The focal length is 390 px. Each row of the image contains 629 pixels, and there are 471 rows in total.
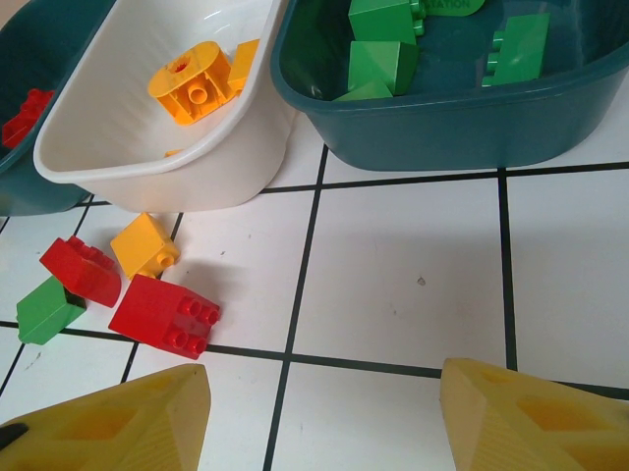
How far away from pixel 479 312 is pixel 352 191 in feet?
0.310

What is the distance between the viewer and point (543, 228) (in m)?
0.175

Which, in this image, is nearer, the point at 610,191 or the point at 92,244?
the point at 610,191

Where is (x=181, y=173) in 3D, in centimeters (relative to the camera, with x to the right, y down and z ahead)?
(-6.9, -3.4, 20.1)

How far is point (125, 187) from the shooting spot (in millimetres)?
222

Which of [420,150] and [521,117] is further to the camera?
[420,150]

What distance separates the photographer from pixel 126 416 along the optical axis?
0.227ft

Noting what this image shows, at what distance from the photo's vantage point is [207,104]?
29.7cm

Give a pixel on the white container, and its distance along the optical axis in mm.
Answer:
[129, 119], 307 mm

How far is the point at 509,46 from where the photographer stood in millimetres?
187

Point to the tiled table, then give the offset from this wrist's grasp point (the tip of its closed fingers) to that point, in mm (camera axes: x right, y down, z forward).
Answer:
(394, 264), offset (38, -22, 100)

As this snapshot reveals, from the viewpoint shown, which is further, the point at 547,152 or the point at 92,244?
the point at 92,244

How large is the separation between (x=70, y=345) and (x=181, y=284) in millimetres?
87

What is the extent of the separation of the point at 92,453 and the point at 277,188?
0.650 ft

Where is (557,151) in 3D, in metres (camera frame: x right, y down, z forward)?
(0.113, -0.041, 0.179)

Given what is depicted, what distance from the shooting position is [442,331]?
171mm

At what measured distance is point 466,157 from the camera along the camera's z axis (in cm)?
18.4

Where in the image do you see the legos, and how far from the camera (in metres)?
(162, 316), 0.191 metres

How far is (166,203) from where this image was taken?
0.796 feet

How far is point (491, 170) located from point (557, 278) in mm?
63
